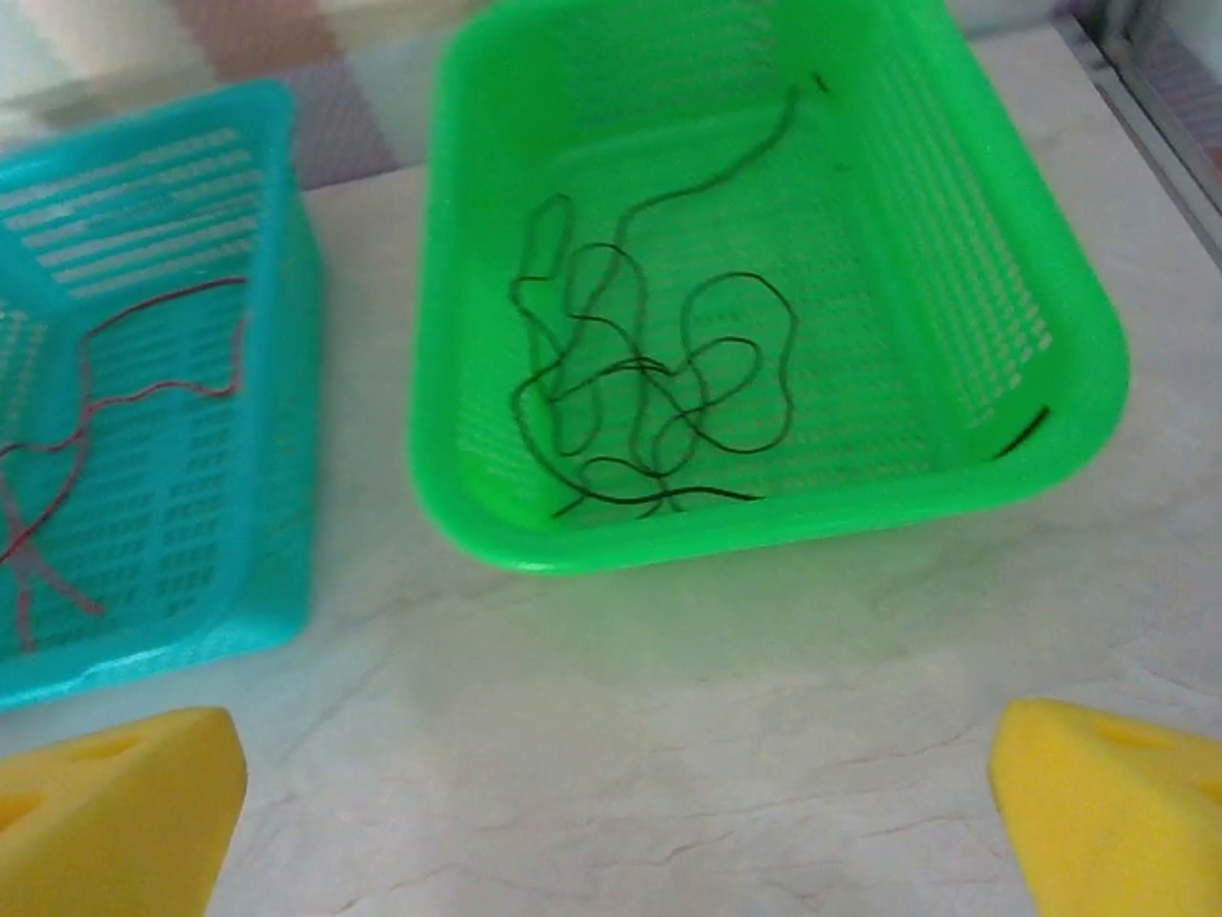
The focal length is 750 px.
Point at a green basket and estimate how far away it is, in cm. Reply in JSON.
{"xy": [760, 291], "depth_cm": 41.7}
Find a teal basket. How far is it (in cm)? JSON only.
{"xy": [184, 526], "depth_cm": 41.6}
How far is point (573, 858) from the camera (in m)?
0.300
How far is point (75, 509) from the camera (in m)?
0.439
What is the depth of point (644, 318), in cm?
42.3
